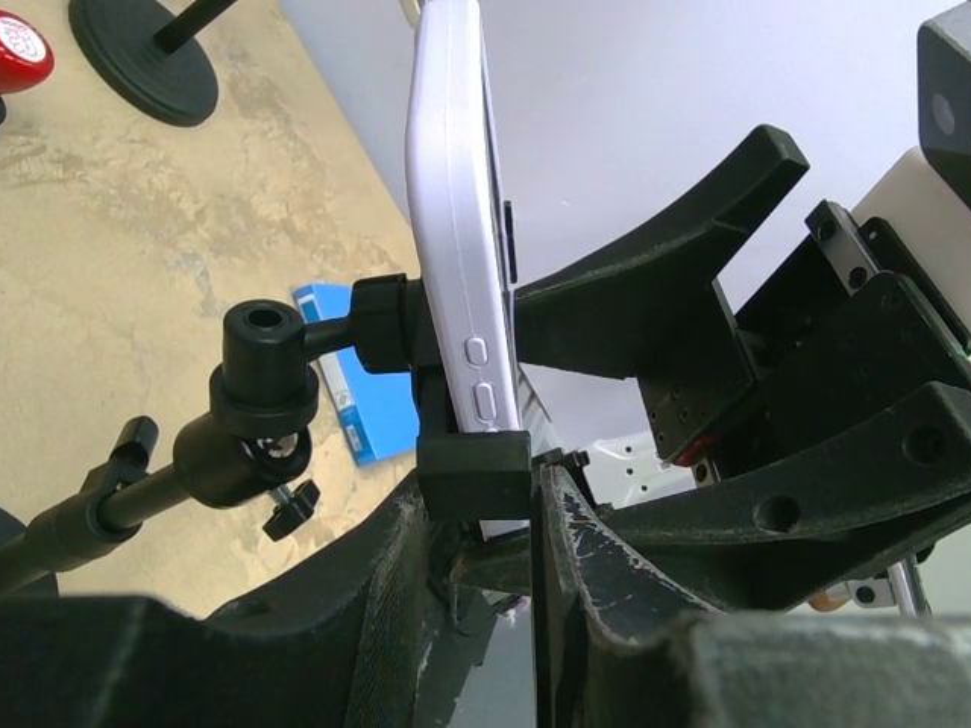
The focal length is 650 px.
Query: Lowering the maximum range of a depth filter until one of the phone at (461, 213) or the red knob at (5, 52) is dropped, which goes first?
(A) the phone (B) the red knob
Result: B
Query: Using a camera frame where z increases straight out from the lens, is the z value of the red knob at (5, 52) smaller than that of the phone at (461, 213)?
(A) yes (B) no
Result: B
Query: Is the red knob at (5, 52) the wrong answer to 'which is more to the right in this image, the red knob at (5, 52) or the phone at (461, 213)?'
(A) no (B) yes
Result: B
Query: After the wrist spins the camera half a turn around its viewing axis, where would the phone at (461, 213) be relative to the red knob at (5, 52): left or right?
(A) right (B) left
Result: B
